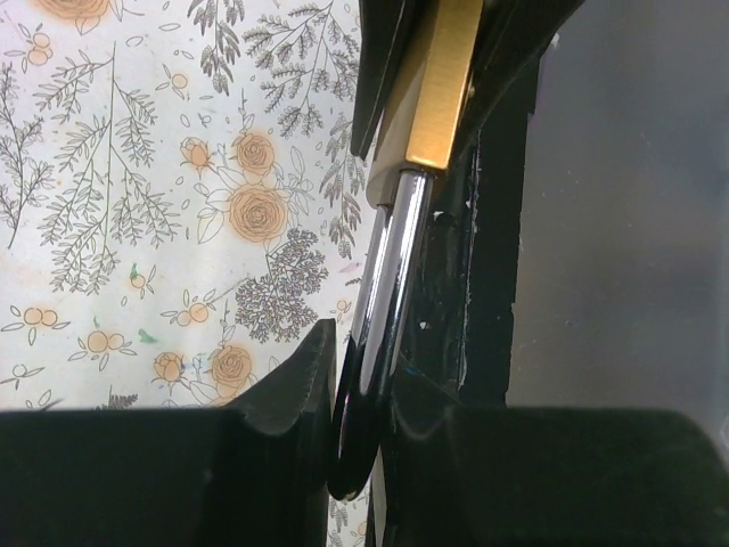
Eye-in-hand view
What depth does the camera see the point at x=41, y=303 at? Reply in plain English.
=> In camera coordinates, the point at x=41, y=303 has a depth of 0.257 m.
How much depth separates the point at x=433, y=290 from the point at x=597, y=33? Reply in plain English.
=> The point at x=597, y=33 sits deeper in the scene than the point at x=433, y=290, by 0.088 m.
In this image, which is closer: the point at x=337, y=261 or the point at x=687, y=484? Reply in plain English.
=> The nearer to the camera, of the point at x=337, y=261 and the point at x=687, y=484, is the point at x=687, y=484.
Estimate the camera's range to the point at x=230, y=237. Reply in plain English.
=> The depth of the point at x=230, y=237 is 0.302 m.
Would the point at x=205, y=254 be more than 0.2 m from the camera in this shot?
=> yes
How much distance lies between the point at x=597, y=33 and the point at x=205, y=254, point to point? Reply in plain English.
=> The distance separating the point at x=597, y=33 and the point at x=205, y=254 is roughly 0.457 m.
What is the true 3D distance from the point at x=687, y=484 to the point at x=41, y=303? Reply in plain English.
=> In the real scene, the point at x=687, y=484 and the point at x=41, y=303 are separated by 0.305 m, point to point.
